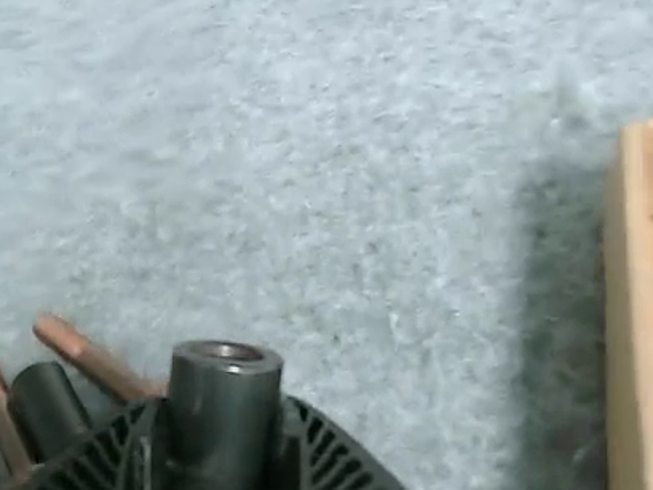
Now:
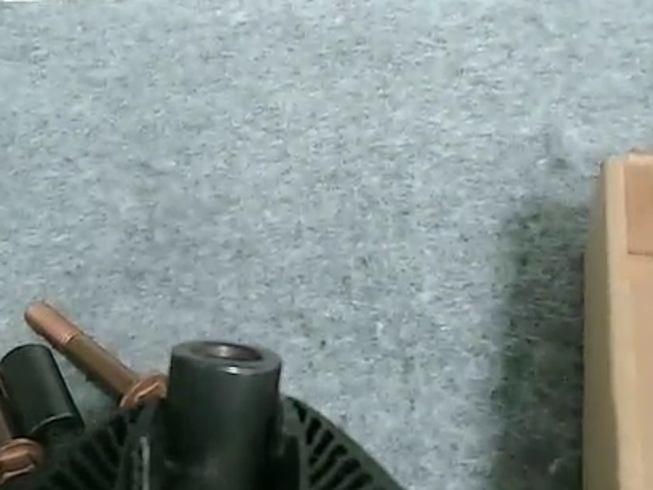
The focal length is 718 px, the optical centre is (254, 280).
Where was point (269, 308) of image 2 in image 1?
[278, 304]
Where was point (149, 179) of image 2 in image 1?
[148, 170]
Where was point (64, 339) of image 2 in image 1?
[74, 351]
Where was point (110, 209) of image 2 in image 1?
[111, 206]
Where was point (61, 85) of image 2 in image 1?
[51, 72]
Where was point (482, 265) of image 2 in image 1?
[497, 242]
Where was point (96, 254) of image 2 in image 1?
[100, 257]
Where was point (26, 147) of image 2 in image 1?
[20, 144]
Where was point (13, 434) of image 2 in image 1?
[31, 457]
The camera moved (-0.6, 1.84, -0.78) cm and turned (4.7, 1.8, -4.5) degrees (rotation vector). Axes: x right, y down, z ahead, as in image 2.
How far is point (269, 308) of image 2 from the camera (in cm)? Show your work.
Same point in image 1: (278, 304)
Lens distortion: small
Corrected for the turn = (278, 304) rotated by (-4.7, -1.8, 4.5) degrees = (251, 364)
Disparity in y = 364 - 308 = 56 px
Pixels from centre = 364 - 280 = 84 px
Depth = (focal length × move down - pixels from centre × move ahead) / disparity = (718 × 1.84 - 84 × (-0.78)) / 56 = (1321.12 - (-65.52)) / 56 = 1386.64 / 56 = 24.8 cm
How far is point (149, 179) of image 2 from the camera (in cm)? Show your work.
Same point in image 1: (148, 170)
Lens distortion: small
Corrected for the turn = (148, 170) rotated by (-4.7, -1.8, 4.5) degrees = (133, 220)
Disparity in y = 220 - 179 = 41 px
Pixels from centre = 220 - 280 = -60 px
Depth = (focal length × move down - pixels from centre × move ahead) / disparity = (718 × 1.84 - (-60) × (-0.78)) / 41 = (1321.12 - 46.8) / 41 = 1274.32 / 41 = 31.1 cm
